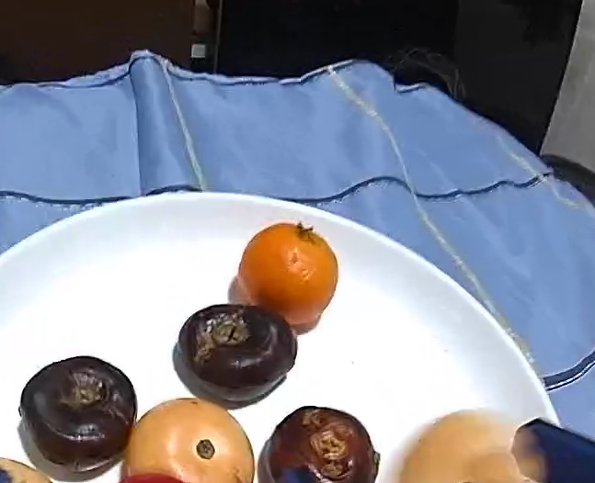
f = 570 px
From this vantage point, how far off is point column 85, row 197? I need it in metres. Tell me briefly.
The distance between the lens and point column 85, row 197 is 0.305 metres.
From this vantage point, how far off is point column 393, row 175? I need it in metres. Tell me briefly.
The distance between the lens and point column 393, row 175 is 0.386 metres.
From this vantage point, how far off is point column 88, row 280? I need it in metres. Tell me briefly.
The distance between the lens and point column 88, row 280 is 0.230 metres.
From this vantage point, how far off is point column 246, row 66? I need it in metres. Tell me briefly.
The distance between the lens and point column 246, row 66 is 1.125 metres.
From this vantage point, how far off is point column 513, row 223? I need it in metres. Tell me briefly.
The distance between the lens and point column 513, row 223 is 0.401 metres.
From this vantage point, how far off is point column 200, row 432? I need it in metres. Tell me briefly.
The distance between the lens and point column 200, row 432 is 0.166 metres.
